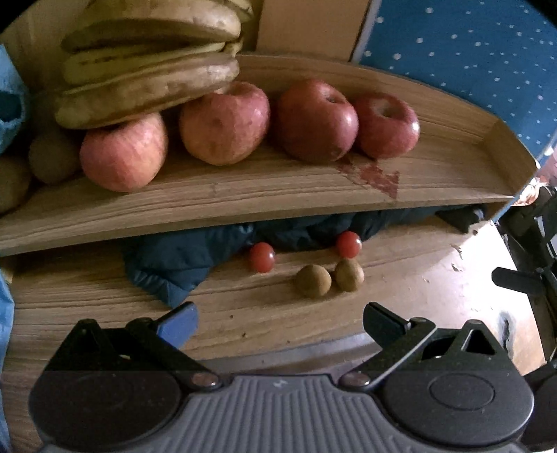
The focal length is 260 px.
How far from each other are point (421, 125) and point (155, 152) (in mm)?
291

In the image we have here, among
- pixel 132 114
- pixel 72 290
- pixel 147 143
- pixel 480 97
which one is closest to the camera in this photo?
pixel 132 114

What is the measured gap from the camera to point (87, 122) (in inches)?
4.21

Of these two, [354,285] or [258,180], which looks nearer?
[258,180]

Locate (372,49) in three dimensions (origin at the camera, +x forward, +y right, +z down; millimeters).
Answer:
(189, 90, -185)

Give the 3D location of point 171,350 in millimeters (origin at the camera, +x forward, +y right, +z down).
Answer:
(71, -34, 35)

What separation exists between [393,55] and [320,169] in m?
0.150

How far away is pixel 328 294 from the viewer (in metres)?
0.225

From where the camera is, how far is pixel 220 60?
125 millimetres

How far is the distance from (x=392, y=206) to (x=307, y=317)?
121 mm

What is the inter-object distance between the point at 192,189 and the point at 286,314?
0.408 feet

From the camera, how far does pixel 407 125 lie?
187 mm

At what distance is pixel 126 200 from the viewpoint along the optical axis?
0.162m

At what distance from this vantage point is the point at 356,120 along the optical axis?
0.594ft

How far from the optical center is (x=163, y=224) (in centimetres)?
16.1

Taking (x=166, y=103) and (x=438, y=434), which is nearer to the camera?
(x=438, y=434)

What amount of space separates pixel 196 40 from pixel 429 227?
1.029 ft

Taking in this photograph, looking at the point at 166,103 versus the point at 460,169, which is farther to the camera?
the point at 460,169

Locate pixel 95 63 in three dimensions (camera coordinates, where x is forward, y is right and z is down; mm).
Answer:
(100, -114, -109)

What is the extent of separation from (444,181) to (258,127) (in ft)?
0.685

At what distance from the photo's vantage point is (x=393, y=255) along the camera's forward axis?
25.8cm

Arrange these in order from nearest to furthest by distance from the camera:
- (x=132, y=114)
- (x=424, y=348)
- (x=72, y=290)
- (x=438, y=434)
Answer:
(x=438, y=434)
(x=424, y=348)
(x=132, y=114)
(x=72, y=290)

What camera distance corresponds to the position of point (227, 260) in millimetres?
224
